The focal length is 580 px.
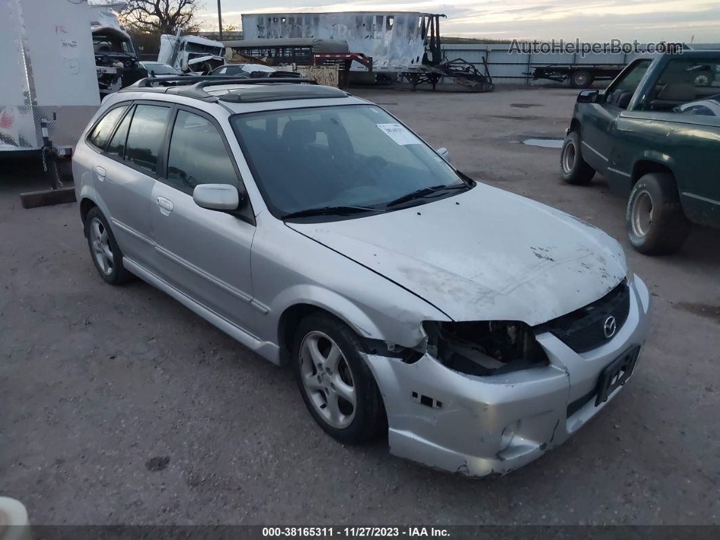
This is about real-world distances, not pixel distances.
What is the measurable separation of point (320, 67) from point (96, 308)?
65.7 feet

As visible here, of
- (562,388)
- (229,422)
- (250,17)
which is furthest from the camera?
(250,17)

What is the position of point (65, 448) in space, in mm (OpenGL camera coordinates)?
(-1524, -924, -3016)

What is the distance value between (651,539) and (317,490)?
1.44 meters

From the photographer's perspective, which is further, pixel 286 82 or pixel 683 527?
pixel 286 82

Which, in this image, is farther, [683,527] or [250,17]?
[250,17]

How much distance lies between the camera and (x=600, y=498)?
8.68 ft

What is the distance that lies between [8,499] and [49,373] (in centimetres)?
234

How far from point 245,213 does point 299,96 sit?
1.07 metres

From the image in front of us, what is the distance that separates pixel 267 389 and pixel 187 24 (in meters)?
48.6

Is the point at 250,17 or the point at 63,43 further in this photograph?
the point at 250,17

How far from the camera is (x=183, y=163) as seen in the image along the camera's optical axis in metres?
3.79

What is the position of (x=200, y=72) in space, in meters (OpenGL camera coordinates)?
(-5.65, 6.98, -20.58)

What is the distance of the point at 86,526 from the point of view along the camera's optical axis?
8.29 ft

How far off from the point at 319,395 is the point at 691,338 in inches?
106

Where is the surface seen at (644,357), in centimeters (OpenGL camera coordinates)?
(185, -57, -378)

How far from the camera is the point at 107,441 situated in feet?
10.1

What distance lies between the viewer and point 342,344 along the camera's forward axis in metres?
2.70

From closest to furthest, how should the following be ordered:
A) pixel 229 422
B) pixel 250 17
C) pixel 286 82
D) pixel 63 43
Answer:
pixel 229 422, pixel 286 82, pixel 63 43, pixel 250 17

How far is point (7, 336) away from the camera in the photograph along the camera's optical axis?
4203 mm

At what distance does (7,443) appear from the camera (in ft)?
10.0

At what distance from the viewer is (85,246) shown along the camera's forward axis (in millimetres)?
6125

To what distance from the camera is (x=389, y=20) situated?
27.1 metres
